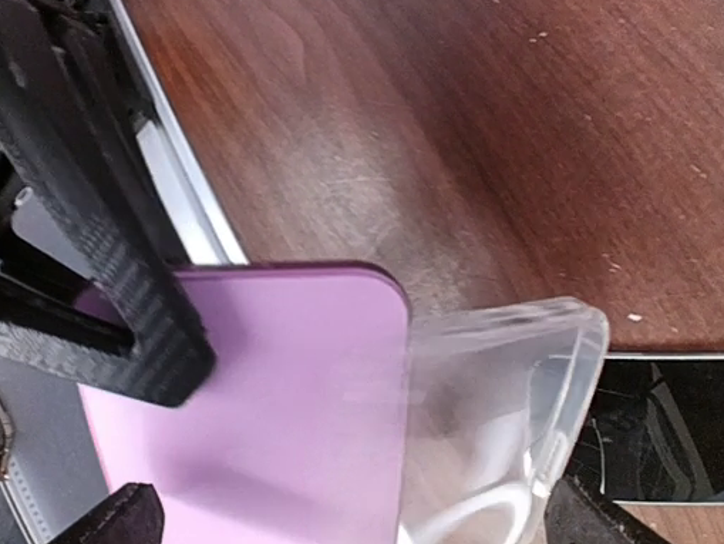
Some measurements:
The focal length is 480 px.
| camera-to-point [302, 157] distance (centimetres) | 25.0 |
| point [703, 144] distance to camera (centimetres) | 16.7 |
| point [261, 227] vs point [645, 479] depth delta (centimetres) | 8.3 |
| camera range to point [491, 97] (centimetres) | 20.6 |
| point [315, 426] distance from lens (centimetres) | 9.4 |
| measured depth of point [306, 359] (centimetres) | 9.1 |
